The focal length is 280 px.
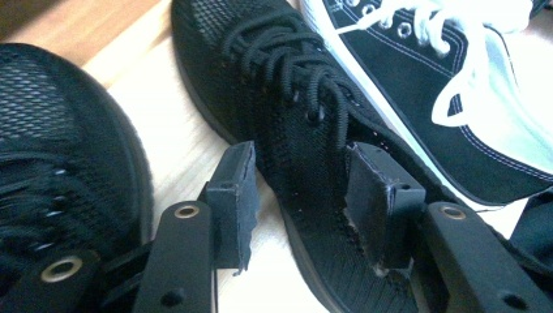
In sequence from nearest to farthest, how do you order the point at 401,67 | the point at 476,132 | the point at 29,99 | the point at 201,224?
the point at 201,224, the point at 29,99, the point at 476,132, the point at 401,67

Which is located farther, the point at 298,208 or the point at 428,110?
the point at 428,110

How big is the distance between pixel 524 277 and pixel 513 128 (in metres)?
0.167

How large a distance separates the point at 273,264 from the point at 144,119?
0.142 m

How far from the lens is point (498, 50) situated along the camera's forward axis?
167 mm

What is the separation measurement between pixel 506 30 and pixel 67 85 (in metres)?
0.259

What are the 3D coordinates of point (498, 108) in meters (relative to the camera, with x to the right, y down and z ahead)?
(0.140, -0.030, 0.177)

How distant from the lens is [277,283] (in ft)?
0.636

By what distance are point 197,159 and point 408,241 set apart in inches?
6.41

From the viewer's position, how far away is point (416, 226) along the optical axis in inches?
2.94

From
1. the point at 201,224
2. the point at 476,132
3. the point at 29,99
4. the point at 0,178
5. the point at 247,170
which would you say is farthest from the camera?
the point at 476,132

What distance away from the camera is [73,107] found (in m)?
0.156

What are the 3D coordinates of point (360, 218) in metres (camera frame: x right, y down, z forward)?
(0.027, 0.020, 0.093)

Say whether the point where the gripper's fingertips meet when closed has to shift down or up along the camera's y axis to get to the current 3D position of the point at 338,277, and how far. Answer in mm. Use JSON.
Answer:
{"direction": "down", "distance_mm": 56}

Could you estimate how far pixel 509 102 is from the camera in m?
0.178

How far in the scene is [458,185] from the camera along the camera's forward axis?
19.1 centimetres

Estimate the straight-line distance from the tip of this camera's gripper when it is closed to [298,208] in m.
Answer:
0.044

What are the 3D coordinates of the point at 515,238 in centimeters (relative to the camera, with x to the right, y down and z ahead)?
(19.2, 6.5, 22.6)

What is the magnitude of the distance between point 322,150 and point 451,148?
123 mm

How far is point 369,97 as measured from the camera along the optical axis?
0.689 feet

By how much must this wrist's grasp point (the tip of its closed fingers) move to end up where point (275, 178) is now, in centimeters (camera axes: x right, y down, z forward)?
(-1.0, 0.4, 4.2)

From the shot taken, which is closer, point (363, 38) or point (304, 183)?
point (304, 183)

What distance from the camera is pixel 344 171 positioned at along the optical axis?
0.345ft

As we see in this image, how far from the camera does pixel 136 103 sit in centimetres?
21.4

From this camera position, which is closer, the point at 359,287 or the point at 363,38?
the point at 359,287

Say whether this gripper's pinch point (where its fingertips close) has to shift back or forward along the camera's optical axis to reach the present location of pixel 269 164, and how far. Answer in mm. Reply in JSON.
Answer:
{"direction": "forward", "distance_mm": 42}

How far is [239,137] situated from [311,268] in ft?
0.301
